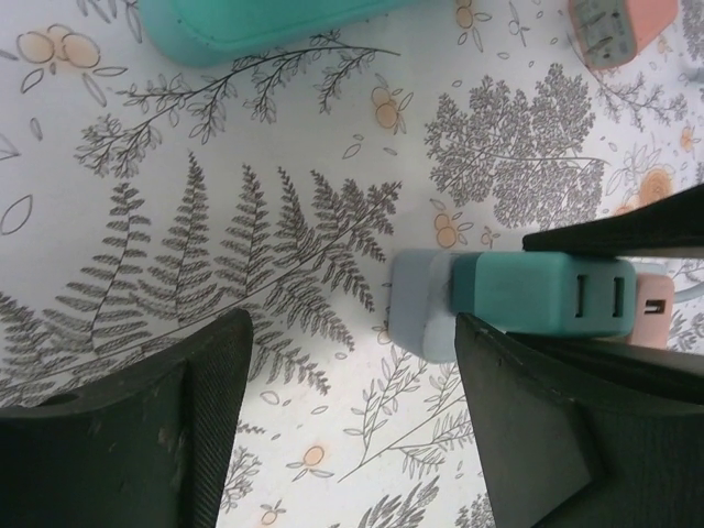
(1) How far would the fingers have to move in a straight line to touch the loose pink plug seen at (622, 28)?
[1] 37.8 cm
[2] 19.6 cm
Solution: [2] 19.6 cm
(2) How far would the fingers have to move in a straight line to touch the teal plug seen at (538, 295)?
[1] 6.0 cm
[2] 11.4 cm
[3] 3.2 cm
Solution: [1] 6.0 cm
